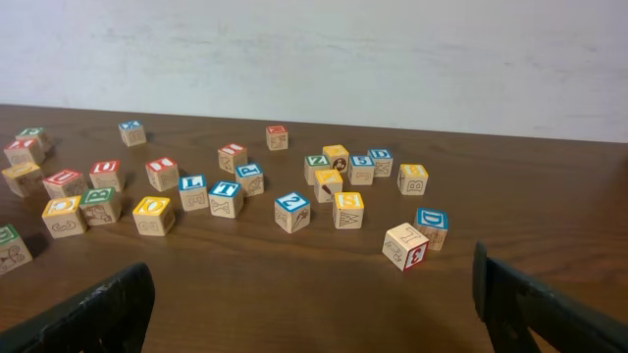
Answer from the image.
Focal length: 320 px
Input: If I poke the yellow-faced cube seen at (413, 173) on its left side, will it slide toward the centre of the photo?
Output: no
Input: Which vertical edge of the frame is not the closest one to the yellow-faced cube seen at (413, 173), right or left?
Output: left
